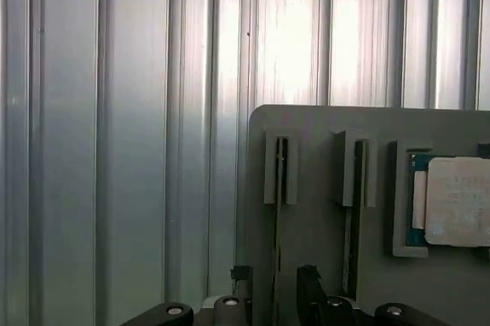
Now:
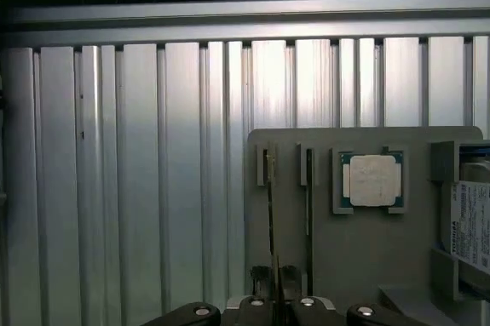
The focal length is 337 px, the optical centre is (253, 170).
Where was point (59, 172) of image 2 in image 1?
out of view
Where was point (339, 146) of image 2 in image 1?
[408, 140]
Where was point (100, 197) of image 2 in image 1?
out of view
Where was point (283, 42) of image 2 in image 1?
out of view
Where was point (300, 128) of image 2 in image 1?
[340, 107]
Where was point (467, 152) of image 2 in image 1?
out of view
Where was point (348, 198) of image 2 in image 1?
[420, 231]
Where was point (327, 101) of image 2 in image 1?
[382, 66]
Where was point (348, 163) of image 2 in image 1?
[423, 169]
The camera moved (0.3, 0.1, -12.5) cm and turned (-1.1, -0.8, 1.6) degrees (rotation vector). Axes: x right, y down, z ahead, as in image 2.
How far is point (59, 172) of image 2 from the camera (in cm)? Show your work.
In image 1: out of view, so can't triangulate
Estimated depth ≈ 31.6 cm
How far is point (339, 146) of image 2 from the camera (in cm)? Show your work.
In image 1: (408, 140)
Lens distortion: small
With the camera's turn undone = (408, 140) rotated by (1.1, 0.8, -1.6) degrees = (413, 129)
Shift in x = 413 − 339 = 74 px
Pixels from centre = 413 − 253 = 160 px
Depth = (focal length × move right − pixels from centre × move ahead) ÷ shift = (337 × 0.3 − 160 × (-12.5)) ÷ 74 = (101.1 − (-2000)) ÷ 74 = 2101.1 ÷ 74 = 28.4 cm
